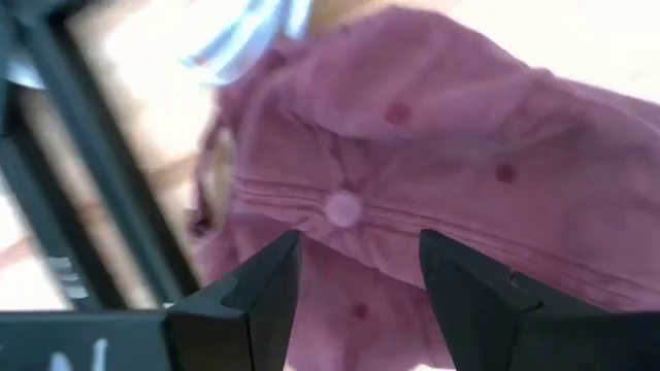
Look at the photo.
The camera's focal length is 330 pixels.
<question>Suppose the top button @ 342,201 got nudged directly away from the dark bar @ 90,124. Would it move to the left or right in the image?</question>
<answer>right</answer>
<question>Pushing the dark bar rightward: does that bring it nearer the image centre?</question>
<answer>yes</answer>
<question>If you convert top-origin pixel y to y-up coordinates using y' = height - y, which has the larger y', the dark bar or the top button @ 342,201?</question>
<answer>the dark bar</answer>
